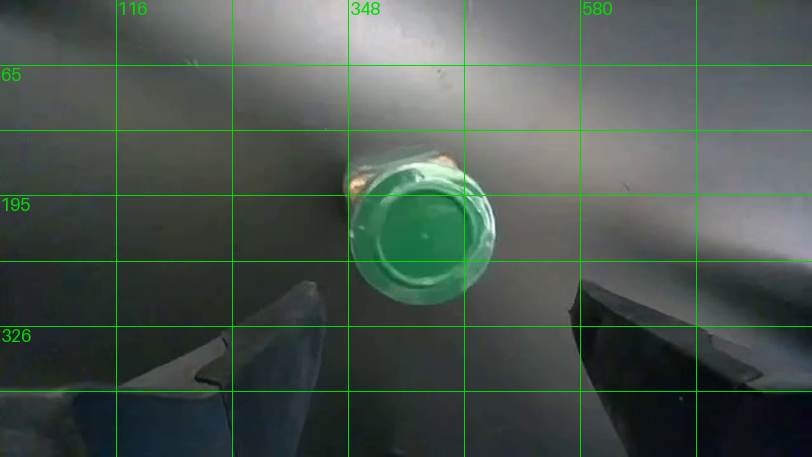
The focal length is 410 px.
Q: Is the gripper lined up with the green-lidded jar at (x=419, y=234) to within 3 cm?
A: yep
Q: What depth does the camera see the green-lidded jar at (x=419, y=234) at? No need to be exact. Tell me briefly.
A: About 12 cm from the camera.
